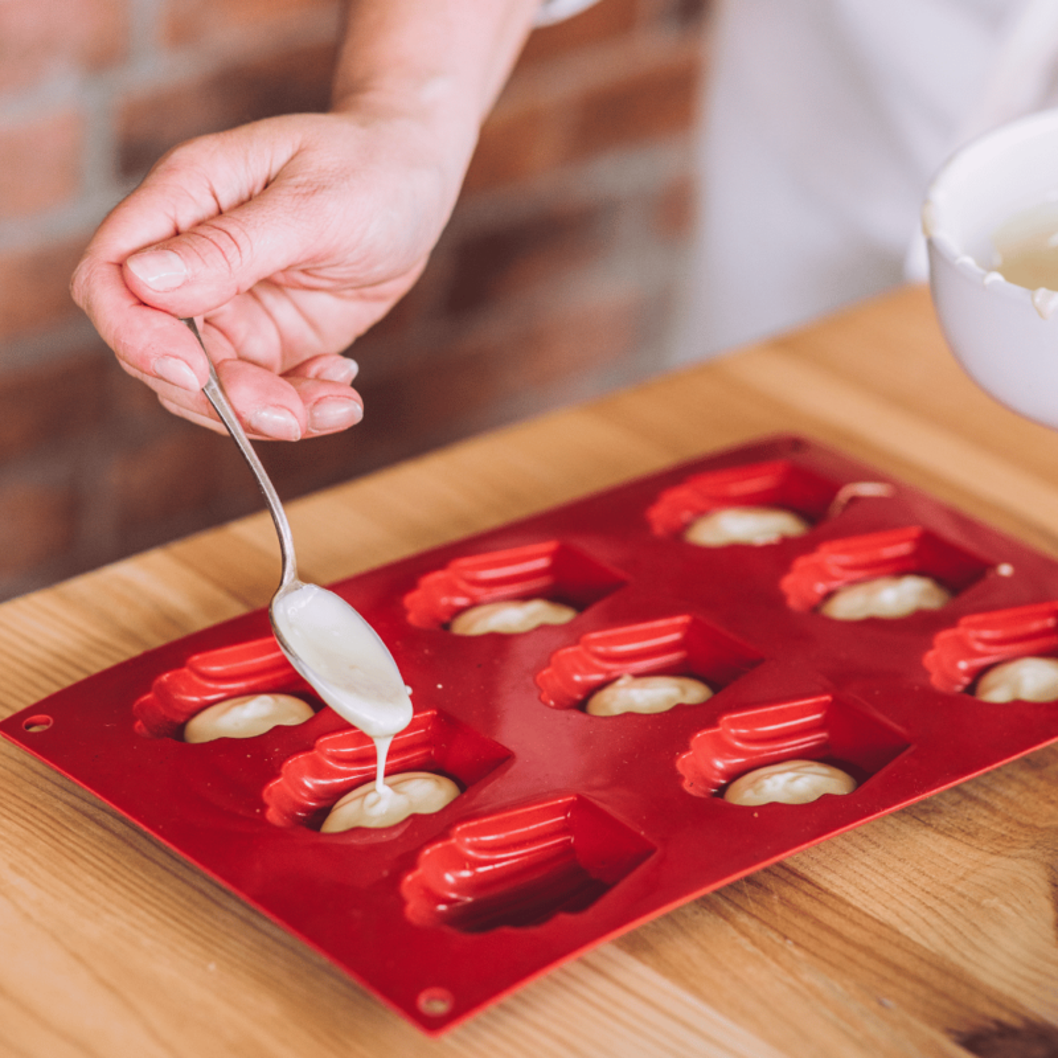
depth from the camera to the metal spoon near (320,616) 52 centimetres.
